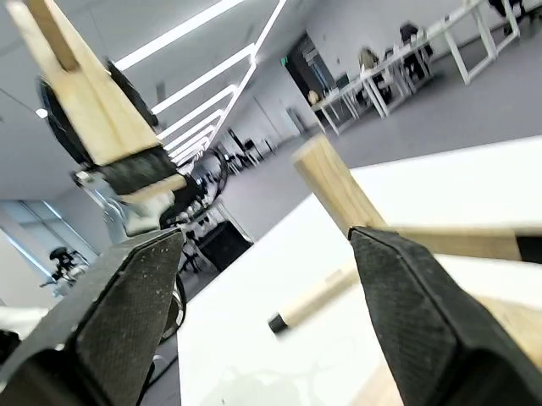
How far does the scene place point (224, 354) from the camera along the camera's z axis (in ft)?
1.53

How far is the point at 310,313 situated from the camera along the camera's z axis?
40.1cm

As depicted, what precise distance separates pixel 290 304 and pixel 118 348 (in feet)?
1.23

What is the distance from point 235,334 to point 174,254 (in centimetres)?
45.1

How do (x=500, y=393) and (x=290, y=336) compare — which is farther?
(x=290, y=336)

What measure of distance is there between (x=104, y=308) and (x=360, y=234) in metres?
0.08

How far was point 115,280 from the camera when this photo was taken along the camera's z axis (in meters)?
0.06

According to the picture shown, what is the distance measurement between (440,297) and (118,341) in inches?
2.91

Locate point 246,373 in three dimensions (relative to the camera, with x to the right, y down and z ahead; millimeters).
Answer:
(-31, 233, 391)

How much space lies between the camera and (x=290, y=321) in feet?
1.33

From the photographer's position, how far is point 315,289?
410 millimetres

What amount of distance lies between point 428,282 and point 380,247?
1.9cm

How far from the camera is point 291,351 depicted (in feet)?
1.21

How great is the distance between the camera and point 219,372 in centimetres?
43.5

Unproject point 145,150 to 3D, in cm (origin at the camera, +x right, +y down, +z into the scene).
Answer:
(-10.6, -6.0, 22.4)

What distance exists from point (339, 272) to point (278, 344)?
146 millimetres

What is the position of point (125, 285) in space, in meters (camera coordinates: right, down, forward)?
(-0.035, 0.016, 0.063)

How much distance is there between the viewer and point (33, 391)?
51mm

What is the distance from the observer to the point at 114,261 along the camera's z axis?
0.210ft

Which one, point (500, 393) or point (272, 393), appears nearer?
point (500, 393)
